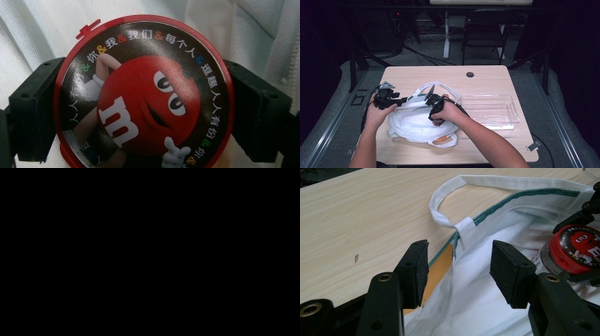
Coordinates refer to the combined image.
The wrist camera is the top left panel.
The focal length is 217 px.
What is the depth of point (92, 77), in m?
0.065
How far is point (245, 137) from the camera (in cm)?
6.6
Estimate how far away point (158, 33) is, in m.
0.066
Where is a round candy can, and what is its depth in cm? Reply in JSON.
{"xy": [143, 87], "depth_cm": 6.4}
